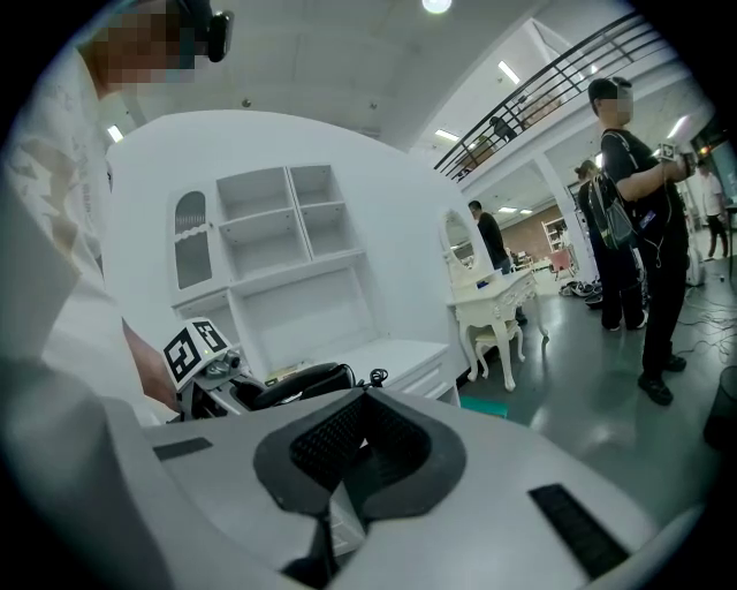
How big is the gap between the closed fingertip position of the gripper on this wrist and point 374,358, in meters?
0.643

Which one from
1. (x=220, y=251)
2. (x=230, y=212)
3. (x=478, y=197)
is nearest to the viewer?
(x=220, y=251)

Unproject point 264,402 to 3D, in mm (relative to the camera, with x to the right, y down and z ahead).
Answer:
(-138, 138, 188)

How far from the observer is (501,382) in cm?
112.3

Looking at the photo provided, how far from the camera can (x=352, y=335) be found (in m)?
1.051

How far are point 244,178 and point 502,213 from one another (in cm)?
611.3

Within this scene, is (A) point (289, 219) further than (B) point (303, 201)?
No

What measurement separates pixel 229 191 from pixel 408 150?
18.697ft

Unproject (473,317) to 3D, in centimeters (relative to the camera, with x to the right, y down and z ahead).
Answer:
(79.6, 15.2, 120.2)

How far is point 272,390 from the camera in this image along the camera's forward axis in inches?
7.79

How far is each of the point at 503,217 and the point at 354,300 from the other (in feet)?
19.227

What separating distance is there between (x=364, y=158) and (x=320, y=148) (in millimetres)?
379

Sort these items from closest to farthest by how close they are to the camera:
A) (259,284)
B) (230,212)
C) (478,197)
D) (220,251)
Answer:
(220,251) < (259,284) < (230,212) < (478,197)

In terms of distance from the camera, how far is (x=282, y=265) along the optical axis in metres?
0.942

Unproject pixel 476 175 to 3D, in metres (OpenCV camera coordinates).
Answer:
(2.200, -2.502, 2.812)

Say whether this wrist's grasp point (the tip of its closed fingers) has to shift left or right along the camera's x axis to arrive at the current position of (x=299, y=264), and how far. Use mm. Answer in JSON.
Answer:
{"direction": "left", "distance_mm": 314}

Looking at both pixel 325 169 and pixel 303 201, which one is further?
pixel 303 201

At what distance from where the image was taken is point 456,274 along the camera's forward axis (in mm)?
1423

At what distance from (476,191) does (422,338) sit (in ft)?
12.078

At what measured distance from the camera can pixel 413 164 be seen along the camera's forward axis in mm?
1502

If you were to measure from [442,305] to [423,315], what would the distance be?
0.748 feet

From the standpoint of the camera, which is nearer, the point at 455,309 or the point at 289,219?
the point at 289,219

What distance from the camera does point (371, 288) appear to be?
97.3cm

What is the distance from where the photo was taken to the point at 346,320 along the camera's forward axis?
1.046 m

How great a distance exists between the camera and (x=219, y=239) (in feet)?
2.046

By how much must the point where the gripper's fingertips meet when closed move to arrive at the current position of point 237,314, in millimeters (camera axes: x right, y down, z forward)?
(-556, 18, 538)

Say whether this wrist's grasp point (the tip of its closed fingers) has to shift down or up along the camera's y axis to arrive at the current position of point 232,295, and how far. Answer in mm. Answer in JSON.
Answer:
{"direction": "up", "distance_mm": 61}
